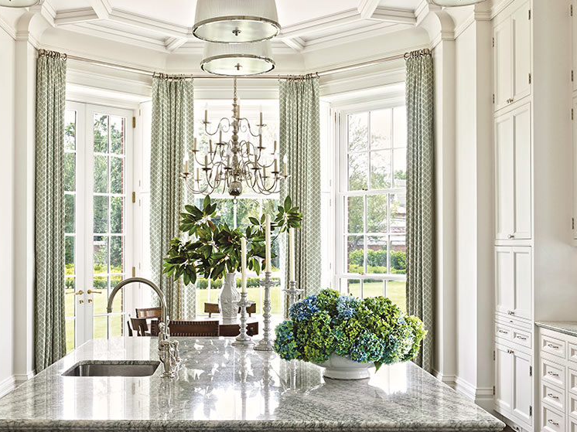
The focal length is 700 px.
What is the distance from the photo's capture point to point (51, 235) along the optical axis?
20.1 feet

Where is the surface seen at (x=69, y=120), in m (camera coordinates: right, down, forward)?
(-2.10, -0.91, 6.59)

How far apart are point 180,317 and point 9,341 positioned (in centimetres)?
164

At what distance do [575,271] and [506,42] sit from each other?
1.71 metres

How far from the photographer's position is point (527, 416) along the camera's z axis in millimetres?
4750

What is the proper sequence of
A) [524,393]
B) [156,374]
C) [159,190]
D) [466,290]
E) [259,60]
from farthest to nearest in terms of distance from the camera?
[159,190] > [466,290] > [524,393] > [259,60] > [156,374]

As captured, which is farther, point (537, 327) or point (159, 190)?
point (159, 190)

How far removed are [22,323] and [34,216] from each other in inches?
37.0

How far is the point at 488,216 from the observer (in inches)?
214

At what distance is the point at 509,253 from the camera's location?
5.08 meters

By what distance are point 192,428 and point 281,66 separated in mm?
5612

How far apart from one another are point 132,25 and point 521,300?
4032 mm

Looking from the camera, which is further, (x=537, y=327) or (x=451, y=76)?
(x=451, y=76)

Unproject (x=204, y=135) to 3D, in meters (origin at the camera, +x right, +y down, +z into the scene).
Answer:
(-0.87, -0.83, 7.19)

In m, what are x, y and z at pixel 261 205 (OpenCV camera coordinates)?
(-0.28, -0.10, 7.25)

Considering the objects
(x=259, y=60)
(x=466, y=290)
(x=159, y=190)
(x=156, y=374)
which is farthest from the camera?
(x=159, y=190)

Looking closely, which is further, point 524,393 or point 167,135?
point 167,135

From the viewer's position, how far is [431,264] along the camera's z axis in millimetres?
6240

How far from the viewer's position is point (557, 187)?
4.70m

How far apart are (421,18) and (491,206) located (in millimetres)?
1825

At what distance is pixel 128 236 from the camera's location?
6.93 metres

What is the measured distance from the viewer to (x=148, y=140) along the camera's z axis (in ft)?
23.0

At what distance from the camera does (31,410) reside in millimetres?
2051
